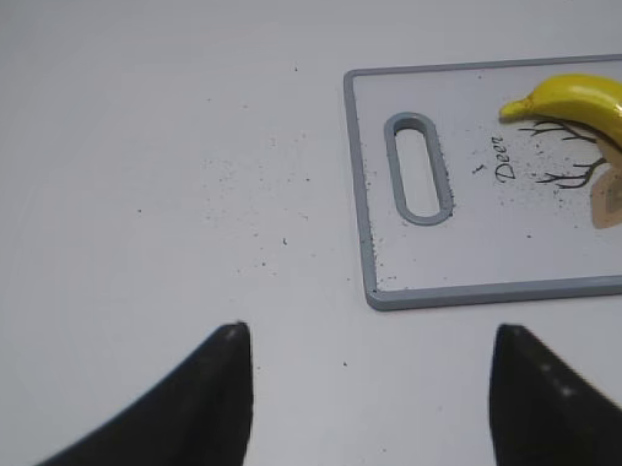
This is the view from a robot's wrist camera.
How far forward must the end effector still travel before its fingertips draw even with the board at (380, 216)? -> 28.6 cm
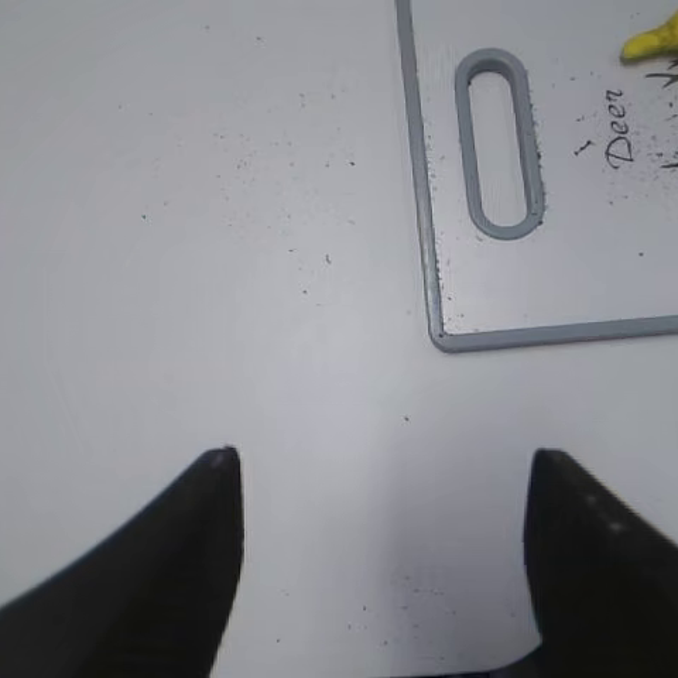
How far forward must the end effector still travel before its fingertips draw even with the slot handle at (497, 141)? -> 29.0 cm
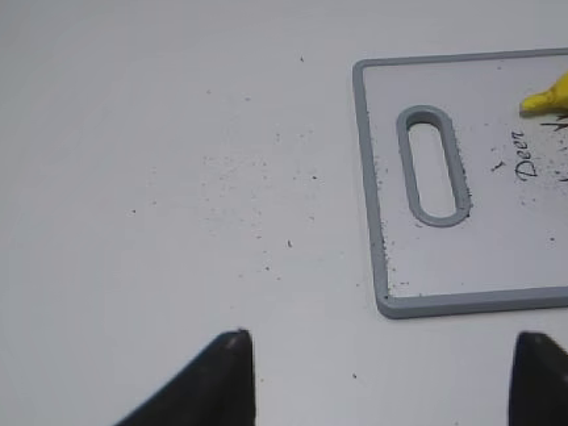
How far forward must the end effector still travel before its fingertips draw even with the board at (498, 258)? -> 25.7 cm
